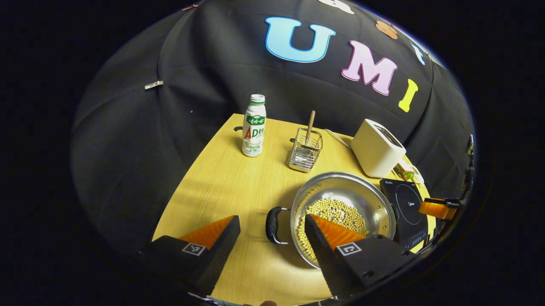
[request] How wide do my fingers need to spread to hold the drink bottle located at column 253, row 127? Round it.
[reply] 6 centimetres
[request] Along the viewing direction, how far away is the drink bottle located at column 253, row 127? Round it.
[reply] 34 centimetres
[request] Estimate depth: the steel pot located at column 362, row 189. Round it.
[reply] 29 centimetres
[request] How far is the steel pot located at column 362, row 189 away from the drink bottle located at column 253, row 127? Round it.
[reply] 34 centimetres
